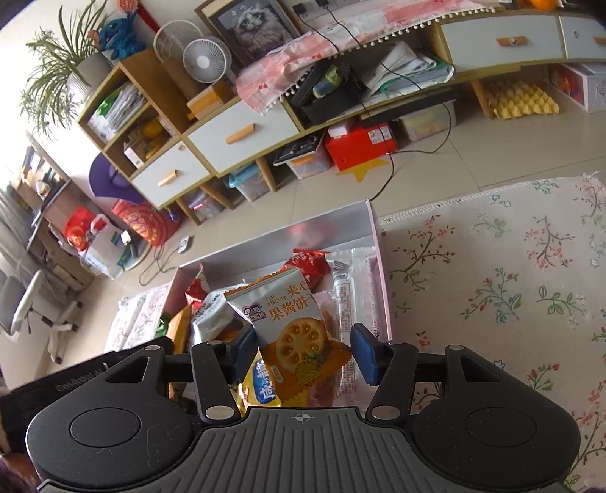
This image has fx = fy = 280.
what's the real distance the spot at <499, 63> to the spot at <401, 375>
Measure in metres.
0.975 metres
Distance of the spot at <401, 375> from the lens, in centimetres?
7.2 centimetres
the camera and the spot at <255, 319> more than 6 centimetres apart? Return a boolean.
true
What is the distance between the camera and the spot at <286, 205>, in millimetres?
1003 millimetres
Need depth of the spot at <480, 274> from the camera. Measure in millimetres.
194 millimetres
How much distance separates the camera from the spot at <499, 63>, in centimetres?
54.3 centimetres
